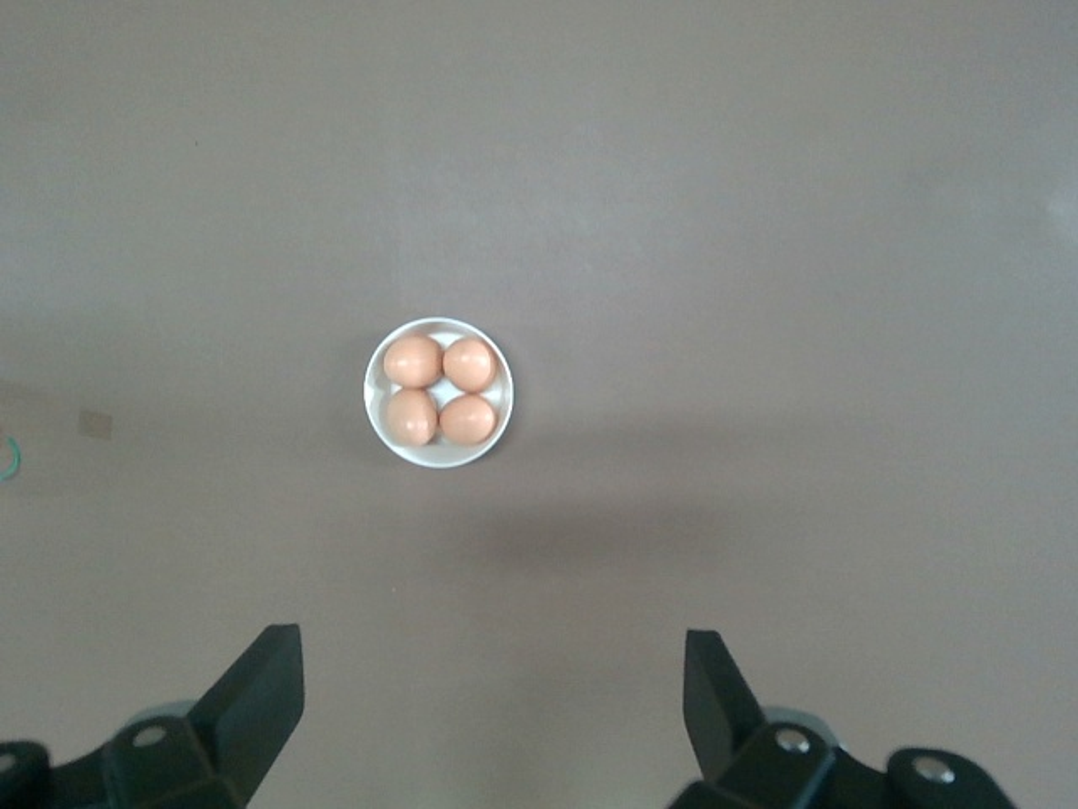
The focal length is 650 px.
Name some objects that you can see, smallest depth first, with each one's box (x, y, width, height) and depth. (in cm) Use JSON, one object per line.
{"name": "brown egg", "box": [384, 334, 59, 54], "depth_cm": 51.3}
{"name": "brown egg", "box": [443, 337, 56, 56], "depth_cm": 51.4}
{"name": "brown egg", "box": [386, 389, 52, 58], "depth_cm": 52.2}
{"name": "brown egg", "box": [440, 394, 57, 51], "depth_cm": 52.3}
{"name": "white bowl", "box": [364, 317, 150, 152], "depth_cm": 53.4}

